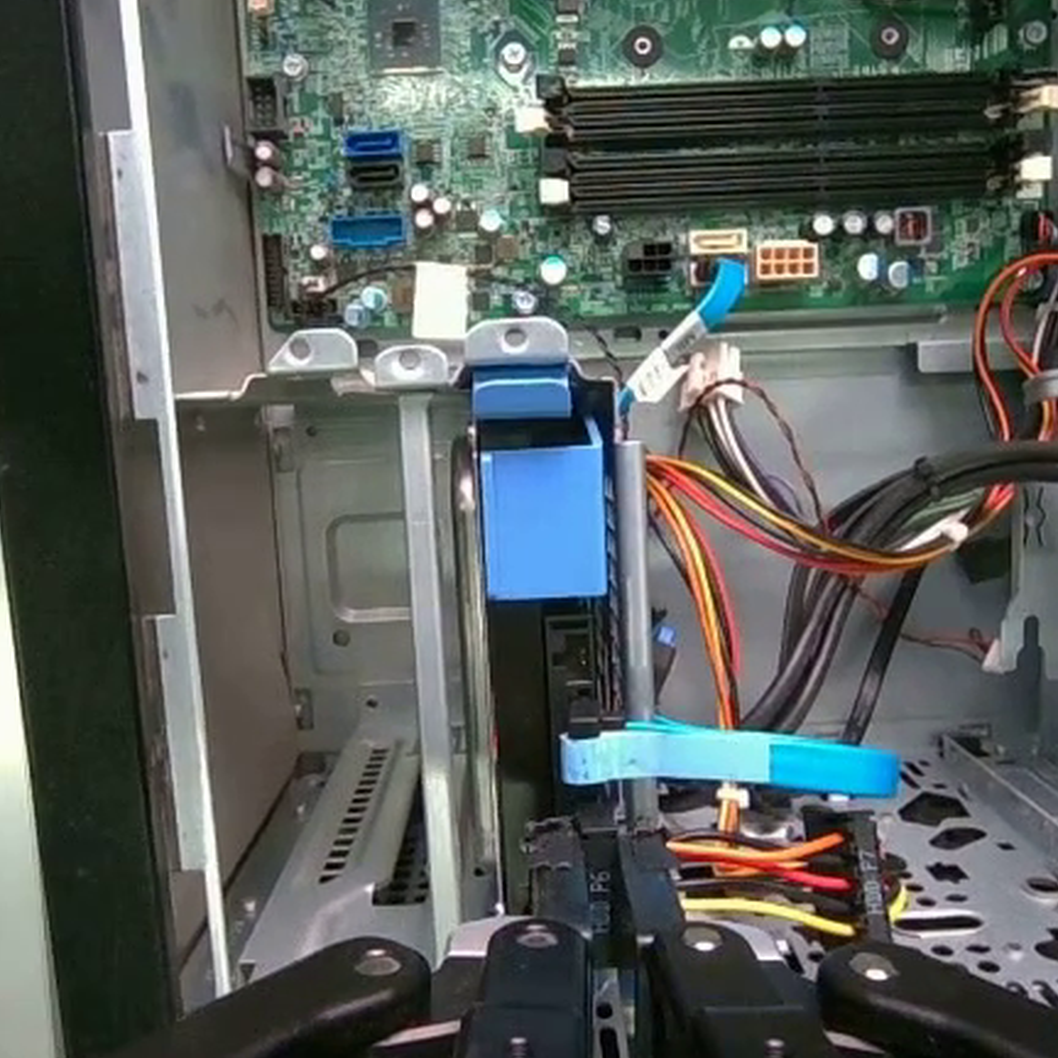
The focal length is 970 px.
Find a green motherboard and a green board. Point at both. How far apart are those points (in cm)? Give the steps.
Green motherboard: pixel (574, 111), depth ≈ 29.9 cm
Green board: pixel (314, 25), depth ≈ 30.1 cm
Difference across the image ≈ 8.6 cm
Depth difference = 30.1 − 29.9 = 0.2 cm
Distance = √(difference across the image² + depth difference²) = √(8.6² + 0.2²) = 8.6 cm
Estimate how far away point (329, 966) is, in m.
0.106
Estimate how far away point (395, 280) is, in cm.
30.8
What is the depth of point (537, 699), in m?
0.182
